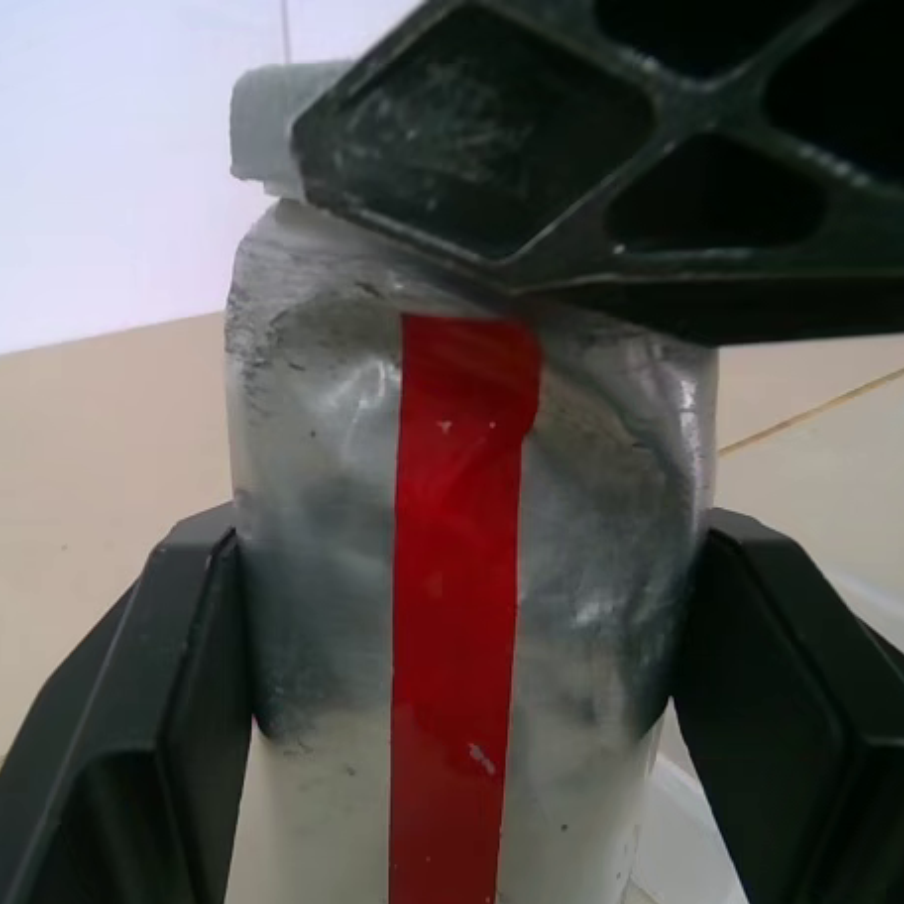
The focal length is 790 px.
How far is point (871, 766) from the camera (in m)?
0.06
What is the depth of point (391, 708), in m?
0.08
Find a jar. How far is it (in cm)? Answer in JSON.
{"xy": [466, 496], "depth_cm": 6.8}
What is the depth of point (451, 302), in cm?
6.5
